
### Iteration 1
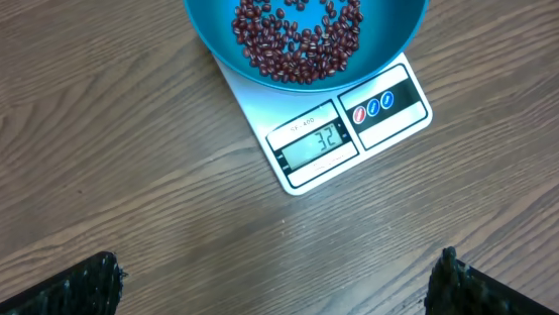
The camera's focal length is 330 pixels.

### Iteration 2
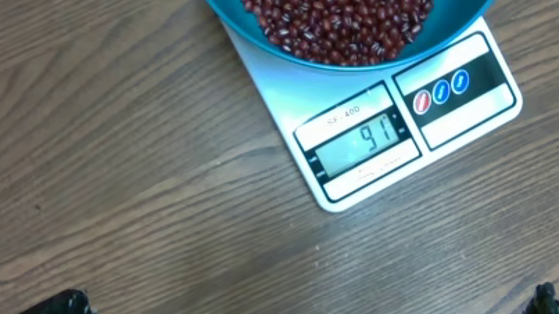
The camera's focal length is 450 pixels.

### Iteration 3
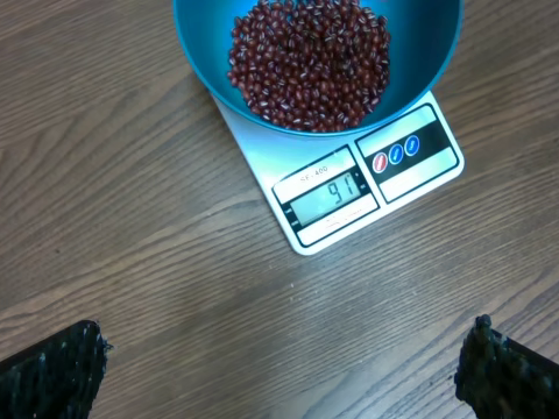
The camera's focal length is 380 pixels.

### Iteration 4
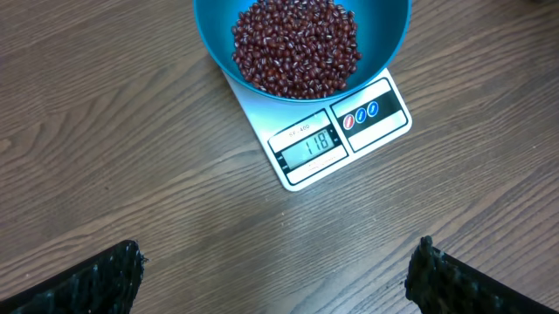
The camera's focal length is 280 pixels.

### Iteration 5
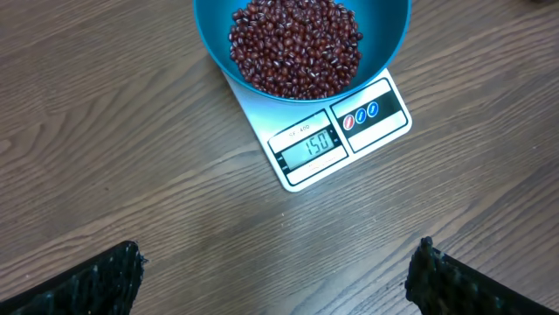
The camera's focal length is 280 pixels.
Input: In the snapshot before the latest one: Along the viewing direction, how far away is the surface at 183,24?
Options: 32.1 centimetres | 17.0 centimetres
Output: 32.1 centimetres
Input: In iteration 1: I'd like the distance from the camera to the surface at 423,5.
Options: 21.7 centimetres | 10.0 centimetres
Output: 21.7 centimetres
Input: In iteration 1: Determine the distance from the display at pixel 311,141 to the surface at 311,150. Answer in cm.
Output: 0.8 centimetres
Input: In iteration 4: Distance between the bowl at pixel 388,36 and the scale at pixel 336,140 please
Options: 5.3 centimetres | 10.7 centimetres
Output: 10.7 centimetres
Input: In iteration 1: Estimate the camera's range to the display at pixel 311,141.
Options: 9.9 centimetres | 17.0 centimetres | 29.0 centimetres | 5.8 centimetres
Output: 29.0 centimetres
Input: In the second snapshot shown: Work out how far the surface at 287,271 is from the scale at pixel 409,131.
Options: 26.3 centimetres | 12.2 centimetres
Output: 12.2 centimetres
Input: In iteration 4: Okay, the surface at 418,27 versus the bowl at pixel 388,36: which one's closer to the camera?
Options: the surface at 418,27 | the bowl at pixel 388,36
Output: the bowl at pixel 388,36
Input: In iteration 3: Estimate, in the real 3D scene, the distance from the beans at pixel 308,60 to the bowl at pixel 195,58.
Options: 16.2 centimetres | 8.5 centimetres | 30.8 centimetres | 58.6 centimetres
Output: 8.5 centimetres
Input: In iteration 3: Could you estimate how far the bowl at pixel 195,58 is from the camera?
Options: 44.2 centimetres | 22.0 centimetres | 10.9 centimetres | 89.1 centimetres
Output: 22.0 centimetres
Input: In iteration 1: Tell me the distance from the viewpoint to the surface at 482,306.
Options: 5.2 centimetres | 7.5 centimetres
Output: 7.5 centimetres
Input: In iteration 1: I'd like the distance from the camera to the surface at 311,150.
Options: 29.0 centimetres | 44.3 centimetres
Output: 29.0 centimetres
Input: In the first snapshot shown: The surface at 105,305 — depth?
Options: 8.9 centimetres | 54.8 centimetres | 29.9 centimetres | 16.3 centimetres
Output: 8.9 centimetres
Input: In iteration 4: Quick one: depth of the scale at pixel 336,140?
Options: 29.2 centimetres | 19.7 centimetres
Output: 29.2 centimetres
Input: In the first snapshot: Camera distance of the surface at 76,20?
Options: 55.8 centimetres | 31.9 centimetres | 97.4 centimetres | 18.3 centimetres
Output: 31.9 centimetres
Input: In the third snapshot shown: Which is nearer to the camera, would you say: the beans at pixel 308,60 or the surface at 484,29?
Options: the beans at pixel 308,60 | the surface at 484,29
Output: the beans at pixel 308,60
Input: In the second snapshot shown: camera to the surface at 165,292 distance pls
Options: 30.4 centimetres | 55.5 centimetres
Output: 30.4 centimetres
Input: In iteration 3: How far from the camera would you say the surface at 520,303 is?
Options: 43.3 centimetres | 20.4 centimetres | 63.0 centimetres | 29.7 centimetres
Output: 29.7 centimetres
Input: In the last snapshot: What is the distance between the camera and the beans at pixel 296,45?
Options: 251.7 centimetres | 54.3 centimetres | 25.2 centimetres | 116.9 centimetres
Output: 25.2 centimetres
